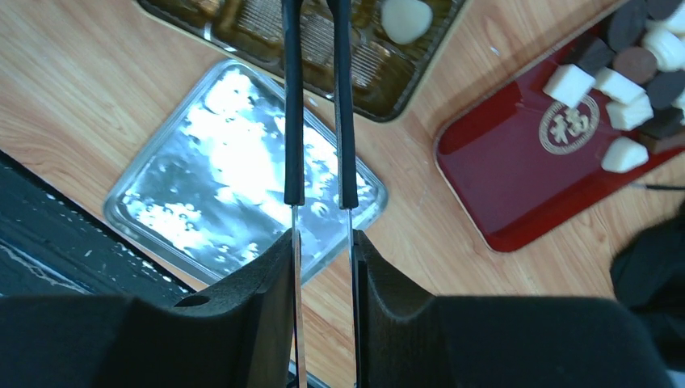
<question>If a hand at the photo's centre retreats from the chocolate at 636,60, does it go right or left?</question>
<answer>Left</answer>
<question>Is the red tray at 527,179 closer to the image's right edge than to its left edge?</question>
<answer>Yes</answer>
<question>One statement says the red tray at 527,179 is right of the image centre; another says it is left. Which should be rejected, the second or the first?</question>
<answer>The second</answer>
